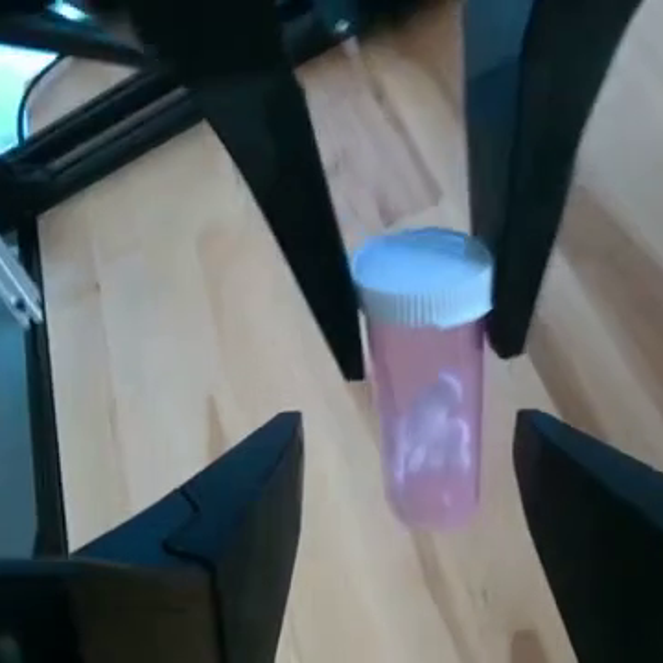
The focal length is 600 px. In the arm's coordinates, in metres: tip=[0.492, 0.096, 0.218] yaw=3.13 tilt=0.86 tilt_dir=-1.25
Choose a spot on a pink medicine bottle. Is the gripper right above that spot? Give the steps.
Pink medicine bottle: at (420, 267)
Spot straight below the gripper: (434, 449)
Offset right in the picture ≈ 0.005 m (as if seen from straight overhead; perspective puts the point's pixel left of the landing spot)
Offset up in the picture ≈ 0.029 m
Picture right, in the arm's axes = (cos(yaw), sin(yaw)) = (cos(3.13), sin(3.13)) = (-1.000, 0.012)
Picture up, in the arm's axes = (-sin(yaw), cos(yaw)) = (-0.012, -1.000)
Move = offset right * picture right + offset up * picture up = 0.005 * (-1.000, 0.012) + 0.029 * (-0.012, -1.000) = (-0.005, -0.029) m
Goal = tip + move = (0.492, 0.096) + (-0.005, -0.029) = (0.487, 0.067) m
Distance to move = sqrt((-0.005)^2 + (-0.029)^2) = 0.029 m
Lined up (within 0.02 m)? 0.029 >= 0.02, so no
